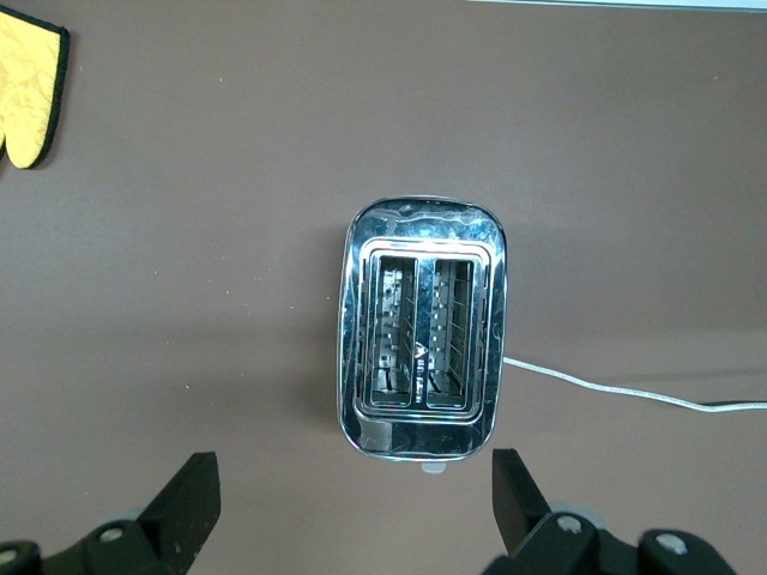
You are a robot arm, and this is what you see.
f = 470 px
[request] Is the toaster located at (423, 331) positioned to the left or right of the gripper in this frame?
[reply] Right.
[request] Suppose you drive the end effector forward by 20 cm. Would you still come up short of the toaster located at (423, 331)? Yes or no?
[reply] Yes.
